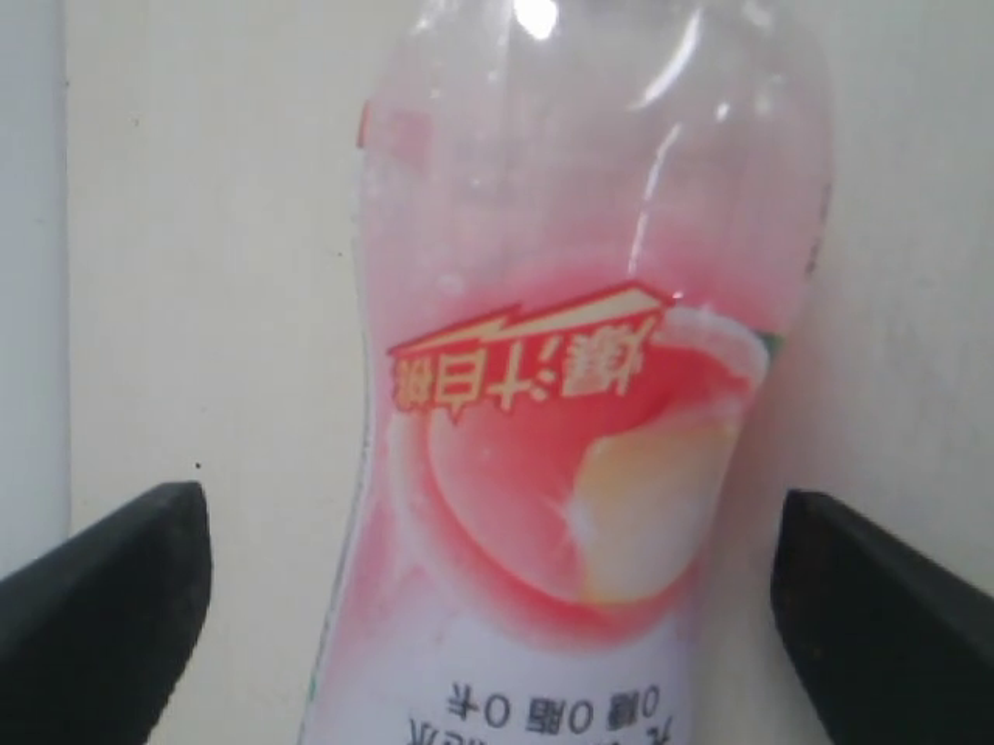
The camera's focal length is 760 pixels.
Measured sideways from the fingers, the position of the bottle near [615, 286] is 12 mm to the right.
